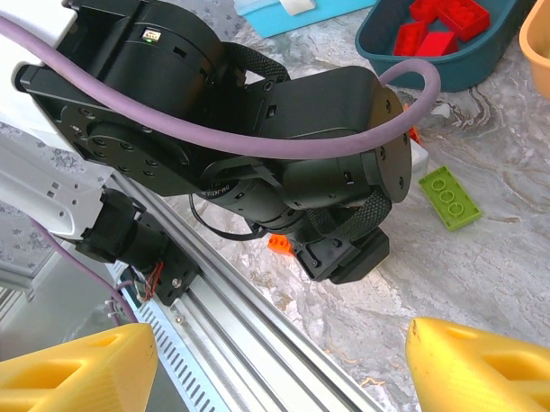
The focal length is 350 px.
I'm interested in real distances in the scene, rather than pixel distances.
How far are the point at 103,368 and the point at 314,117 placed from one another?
11.9 cm

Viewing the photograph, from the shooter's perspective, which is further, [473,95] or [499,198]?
[473,95]

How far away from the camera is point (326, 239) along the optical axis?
26.8 centimetres

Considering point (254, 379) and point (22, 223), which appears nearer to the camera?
point (254, 379)

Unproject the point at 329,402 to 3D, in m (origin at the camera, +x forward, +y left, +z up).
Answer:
(0.319, -0.050, -0.179)

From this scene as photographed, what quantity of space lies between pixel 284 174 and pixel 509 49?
0.366 m

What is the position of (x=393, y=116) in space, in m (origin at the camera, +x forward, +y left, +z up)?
(0.171, -0.058, 0.044)

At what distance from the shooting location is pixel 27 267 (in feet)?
2.405

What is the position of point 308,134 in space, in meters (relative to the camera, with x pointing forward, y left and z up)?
(0.149, -0.014, 0.030)

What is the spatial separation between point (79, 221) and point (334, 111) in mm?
363

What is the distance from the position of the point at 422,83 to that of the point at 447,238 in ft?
0.615

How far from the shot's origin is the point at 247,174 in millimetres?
187

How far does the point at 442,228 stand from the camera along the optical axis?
336mm

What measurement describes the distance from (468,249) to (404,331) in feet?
0.307

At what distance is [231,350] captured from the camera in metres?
0.401

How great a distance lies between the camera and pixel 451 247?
323 mm

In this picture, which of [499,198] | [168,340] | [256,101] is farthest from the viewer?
[168,340]

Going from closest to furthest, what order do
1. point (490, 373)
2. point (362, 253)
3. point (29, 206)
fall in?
point (490, 373)
point (362, 253)
point (29, 206)

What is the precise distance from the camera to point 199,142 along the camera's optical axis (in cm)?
13.4

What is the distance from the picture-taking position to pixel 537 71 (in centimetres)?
30.6

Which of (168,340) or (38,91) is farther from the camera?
(168,340)

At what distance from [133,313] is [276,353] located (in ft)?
0.854

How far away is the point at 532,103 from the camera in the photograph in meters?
0.344
